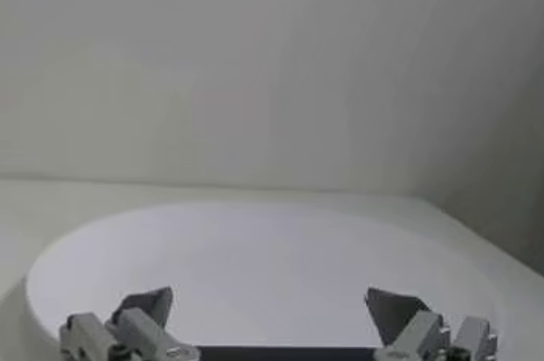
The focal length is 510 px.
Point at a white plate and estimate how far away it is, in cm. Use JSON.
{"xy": [267, 268], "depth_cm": 43.3}
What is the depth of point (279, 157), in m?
0.696
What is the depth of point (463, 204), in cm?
73.7
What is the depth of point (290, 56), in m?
0.666
